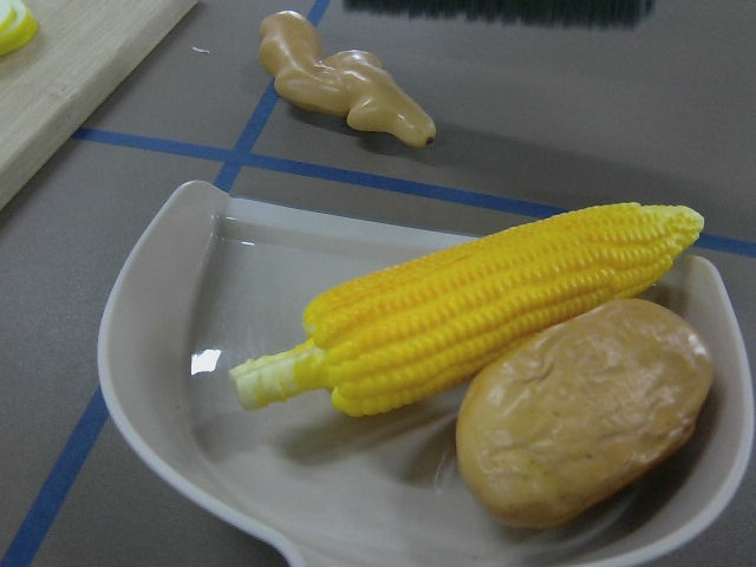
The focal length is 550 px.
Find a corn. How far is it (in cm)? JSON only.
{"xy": [408, 330], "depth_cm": 18.4}
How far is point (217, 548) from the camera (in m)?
0.189
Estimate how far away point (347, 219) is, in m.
0.273
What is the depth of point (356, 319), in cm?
18.4
